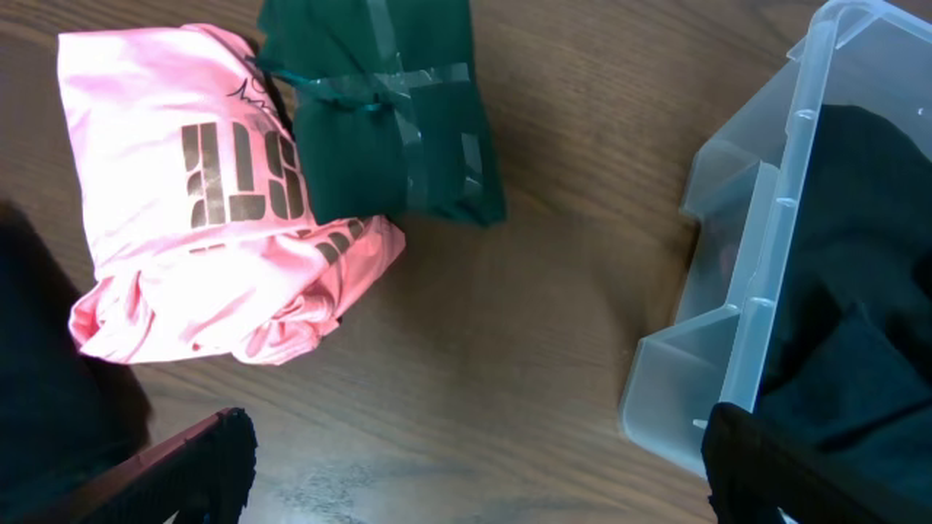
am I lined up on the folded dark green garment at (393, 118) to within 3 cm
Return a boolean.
False
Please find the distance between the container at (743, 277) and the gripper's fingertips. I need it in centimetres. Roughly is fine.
About 18 cm.
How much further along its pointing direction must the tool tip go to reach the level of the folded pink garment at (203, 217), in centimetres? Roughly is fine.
About 18 cm.
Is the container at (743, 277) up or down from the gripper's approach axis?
Down.
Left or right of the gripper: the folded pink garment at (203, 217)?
Left.
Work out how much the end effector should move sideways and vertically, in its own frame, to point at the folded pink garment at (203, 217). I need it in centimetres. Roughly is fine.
15 cm to the left, 2 cm down.
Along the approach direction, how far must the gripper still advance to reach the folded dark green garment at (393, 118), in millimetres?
About 225 mm.
